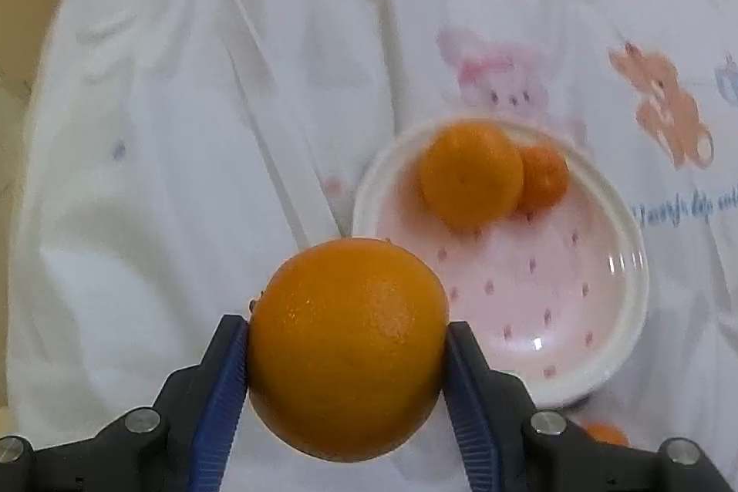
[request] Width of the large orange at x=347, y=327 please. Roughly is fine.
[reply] 46 millimetres.
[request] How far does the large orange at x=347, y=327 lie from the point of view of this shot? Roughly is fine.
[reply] 102 millimetres.
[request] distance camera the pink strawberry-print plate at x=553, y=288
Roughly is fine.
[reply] 287 millimetres.
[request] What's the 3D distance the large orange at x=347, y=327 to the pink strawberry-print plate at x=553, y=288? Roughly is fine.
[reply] 231 millimetres.
